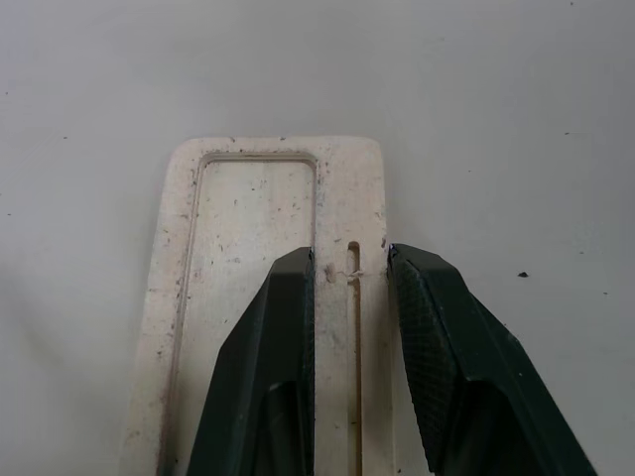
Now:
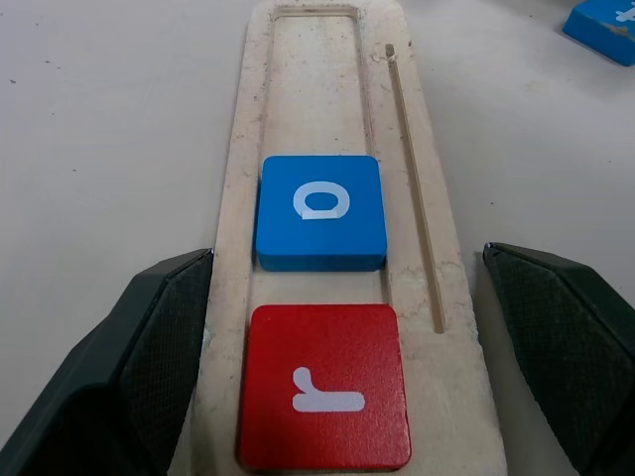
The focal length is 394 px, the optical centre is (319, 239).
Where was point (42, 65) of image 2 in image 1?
out of view
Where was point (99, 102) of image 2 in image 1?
[47, 54]
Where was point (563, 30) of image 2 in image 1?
out of view
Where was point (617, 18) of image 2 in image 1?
out of view
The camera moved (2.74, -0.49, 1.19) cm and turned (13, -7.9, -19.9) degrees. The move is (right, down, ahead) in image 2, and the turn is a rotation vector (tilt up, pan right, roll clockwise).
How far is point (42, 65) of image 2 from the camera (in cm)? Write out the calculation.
Same point in image 1: out of view, so can't triangulate
Estimated depth ≈ 14.4 cm
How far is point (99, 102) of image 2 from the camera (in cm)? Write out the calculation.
Same point in image 1: (47, 54)
Lens distortion: small
Without the rotation = (47, 54) rotated by (-13, 7.9, 19.9) degrees = (191, 102)
Disparity in x = 191 - 99 = 92 px
Pixels from centre = 191 - 319 = -128 px
Depth = (focal length × move right - pixels from centre × move ahead) / disparity = (394 × 2.74 - (-128) × 1.19) / 92 = (1079.56 - (-152.32)) / 92 = 1231.88 / 92 = 13.4 cm
